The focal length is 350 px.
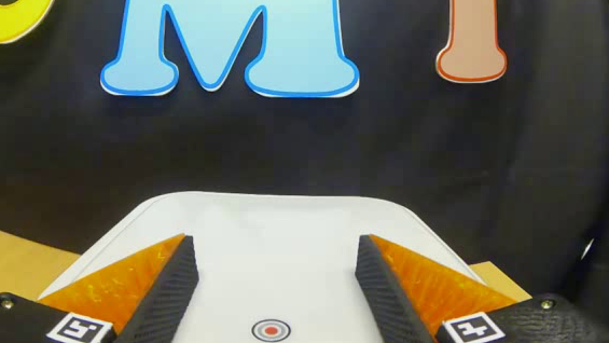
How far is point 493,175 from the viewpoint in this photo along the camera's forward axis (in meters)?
0.547

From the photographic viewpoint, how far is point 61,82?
40.3 cm

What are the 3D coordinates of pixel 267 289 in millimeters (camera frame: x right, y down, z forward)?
(-16, 64, 152)

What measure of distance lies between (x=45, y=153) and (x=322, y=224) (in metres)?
0.482

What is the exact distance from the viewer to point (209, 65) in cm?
39.7

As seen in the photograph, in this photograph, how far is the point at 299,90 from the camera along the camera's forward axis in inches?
16.25

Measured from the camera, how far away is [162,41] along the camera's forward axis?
38.4 centimetres

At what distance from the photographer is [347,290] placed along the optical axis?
0.154m

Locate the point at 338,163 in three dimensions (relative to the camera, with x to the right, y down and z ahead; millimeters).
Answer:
(49, -12, 483)

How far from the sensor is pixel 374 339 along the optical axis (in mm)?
118

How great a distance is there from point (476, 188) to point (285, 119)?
1.204 ft

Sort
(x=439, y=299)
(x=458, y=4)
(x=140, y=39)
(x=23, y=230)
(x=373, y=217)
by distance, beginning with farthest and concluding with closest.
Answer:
1. (x=23, y=230)
2. (x=458, y=4)
3. (x=140, y=39)
4. (x=373, y=217)
5. (x=439, y=299)

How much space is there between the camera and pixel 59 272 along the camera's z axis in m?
0.477

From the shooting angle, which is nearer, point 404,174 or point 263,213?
point 263,213

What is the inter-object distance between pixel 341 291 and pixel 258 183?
34.1 centimetres

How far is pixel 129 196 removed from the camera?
1.576 feet

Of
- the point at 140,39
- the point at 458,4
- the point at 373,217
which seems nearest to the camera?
the point at 373,217

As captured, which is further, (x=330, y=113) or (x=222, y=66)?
(x=330, y=113)

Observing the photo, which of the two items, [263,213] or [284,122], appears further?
[284,122]

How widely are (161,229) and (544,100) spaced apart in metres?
0.616

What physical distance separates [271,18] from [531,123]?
0.487 metres

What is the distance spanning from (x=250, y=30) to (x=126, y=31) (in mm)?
174

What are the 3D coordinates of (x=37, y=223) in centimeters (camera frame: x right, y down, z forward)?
(-49.9, 14.8, 50.6)
